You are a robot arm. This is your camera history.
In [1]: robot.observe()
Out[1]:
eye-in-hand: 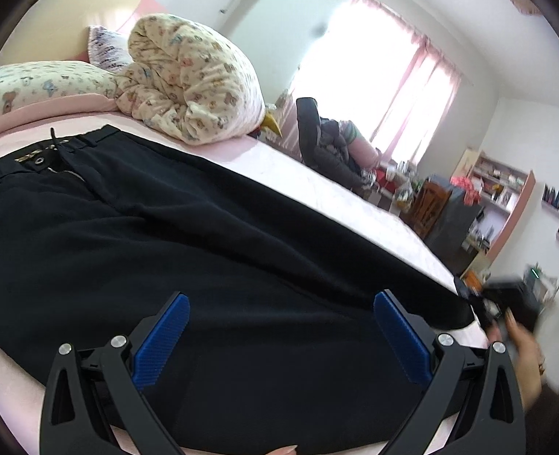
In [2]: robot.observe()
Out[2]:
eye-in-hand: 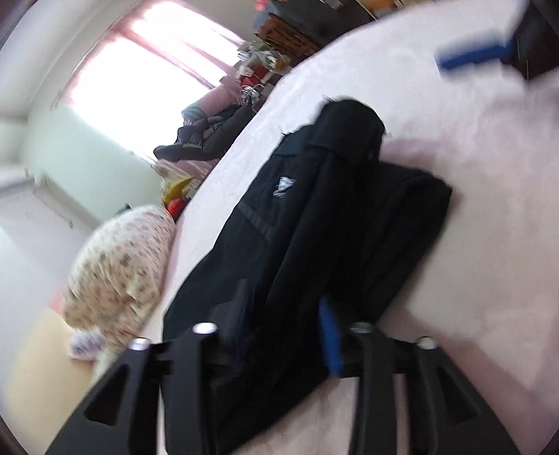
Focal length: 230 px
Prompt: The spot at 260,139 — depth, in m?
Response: 0.640 metres

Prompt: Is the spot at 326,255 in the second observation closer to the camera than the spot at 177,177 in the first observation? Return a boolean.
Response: true

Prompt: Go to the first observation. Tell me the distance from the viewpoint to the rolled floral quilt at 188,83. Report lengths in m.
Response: 0.468 metres

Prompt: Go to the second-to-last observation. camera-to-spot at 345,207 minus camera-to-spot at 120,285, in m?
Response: 0.679 metres

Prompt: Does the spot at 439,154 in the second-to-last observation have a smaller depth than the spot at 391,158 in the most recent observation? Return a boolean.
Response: false

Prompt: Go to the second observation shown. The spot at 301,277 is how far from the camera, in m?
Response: 0.102 metres

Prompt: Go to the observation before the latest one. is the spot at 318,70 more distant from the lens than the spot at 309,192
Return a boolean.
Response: true

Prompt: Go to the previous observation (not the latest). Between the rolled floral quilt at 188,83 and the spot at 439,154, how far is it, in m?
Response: 2.971 metres

